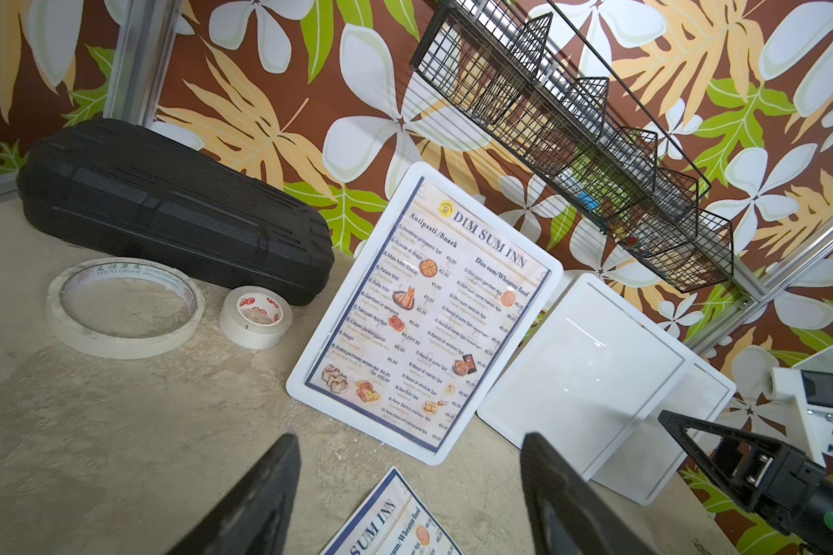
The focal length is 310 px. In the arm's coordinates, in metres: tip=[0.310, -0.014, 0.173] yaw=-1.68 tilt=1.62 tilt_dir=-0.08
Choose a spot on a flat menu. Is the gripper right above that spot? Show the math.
Flat menu: at (386, 523)
Going straight down, the gripper lands: below the image
Offset right in the image ≈ 0.078 m
Offset up in the image ≈ 0.082 m
Image right, in the arm's axes = (cos(yaw), sin(yaw)) = (cos(-1.68), sin(-1.68)) = (-0.109, -0.994)
Image up, in the arm's axes = (-sin(yaw), cos(yaw)) = (0.994, -0.109)
Move = offset right × image right + offset up × image up = 0.078 × (-0.109, -0.994) + 0.082 × (0.994, -0.109) = (0.073, -0.086) m
Target = tip + move = (0.310, -0.014) + (0.073, -0.086) = (0.383, -0.100) m
Length of the move = √(0.073² + (-0.086)²) = 0.113 m
Lined up (within 0.02 m)? 0.113 ≥ 0.02, so no
